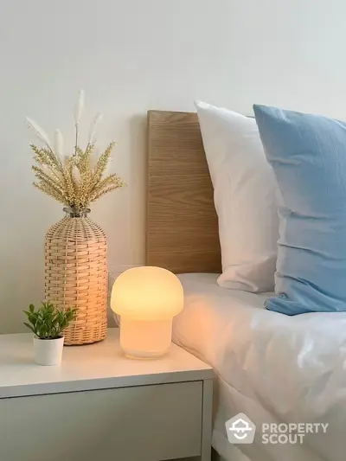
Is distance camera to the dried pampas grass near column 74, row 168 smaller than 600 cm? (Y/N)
Y
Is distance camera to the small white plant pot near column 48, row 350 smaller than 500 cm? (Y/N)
Y
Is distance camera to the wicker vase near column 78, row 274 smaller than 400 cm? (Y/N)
Y
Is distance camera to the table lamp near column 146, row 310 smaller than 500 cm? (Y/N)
Y
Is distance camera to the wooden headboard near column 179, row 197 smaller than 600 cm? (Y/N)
Y
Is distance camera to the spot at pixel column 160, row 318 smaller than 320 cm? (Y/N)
Y
